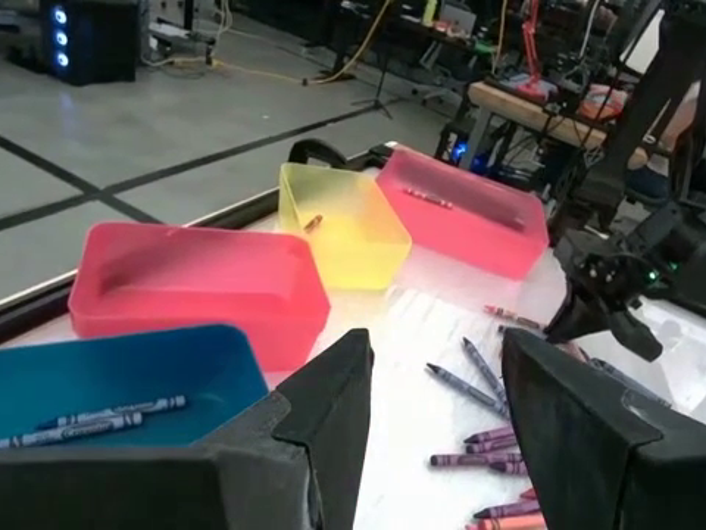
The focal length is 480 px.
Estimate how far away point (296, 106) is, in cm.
313.8
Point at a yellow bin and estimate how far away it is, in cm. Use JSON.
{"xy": [347, 259], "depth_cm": 51.4}
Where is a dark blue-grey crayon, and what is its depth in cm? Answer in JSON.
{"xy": [168, 404], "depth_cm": 33.6}
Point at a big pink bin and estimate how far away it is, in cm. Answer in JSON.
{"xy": [168, 277], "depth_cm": 43.9}
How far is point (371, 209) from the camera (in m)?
0.62
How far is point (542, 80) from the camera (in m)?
2.06
